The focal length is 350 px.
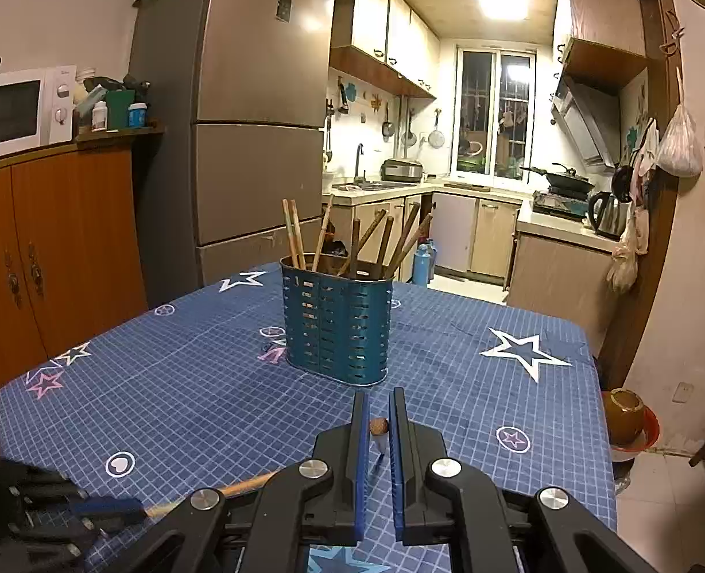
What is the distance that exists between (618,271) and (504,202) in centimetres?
178.6

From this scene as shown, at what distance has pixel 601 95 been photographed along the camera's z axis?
57.09 inches

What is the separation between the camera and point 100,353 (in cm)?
46.6

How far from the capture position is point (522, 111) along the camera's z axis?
2.87 m

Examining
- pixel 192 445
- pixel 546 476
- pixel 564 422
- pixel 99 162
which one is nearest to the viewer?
pixel 546 476

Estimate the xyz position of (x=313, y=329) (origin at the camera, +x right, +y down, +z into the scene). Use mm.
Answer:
(-49, 53, 436)

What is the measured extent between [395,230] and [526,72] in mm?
2244

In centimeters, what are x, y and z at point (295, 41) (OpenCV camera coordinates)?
(-21.0, -84.3, 99.4)

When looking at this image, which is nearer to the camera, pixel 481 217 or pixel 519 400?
pixel 519 400

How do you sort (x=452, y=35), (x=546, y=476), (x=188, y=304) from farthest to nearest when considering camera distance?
(x=452, y=35)
(x=188, y=304)
(x=546, y=476)

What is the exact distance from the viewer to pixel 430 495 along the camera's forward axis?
0.232 ft

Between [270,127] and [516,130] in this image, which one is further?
[516,130]

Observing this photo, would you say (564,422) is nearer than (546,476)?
No

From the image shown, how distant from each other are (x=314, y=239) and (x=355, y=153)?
160.3cm

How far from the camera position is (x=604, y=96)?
4.746ft

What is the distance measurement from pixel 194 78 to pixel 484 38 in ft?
10.14

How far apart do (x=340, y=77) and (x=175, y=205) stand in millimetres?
1910

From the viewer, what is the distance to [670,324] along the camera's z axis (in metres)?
0.91

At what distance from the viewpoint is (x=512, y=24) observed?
7.060ft

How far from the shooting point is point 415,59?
242.3cm

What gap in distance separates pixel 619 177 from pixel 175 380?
1.47 metres

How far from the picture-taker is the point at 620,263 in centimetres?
105.2

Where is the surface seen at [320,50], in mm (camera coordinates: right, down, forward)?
(-134, -887, 1111)
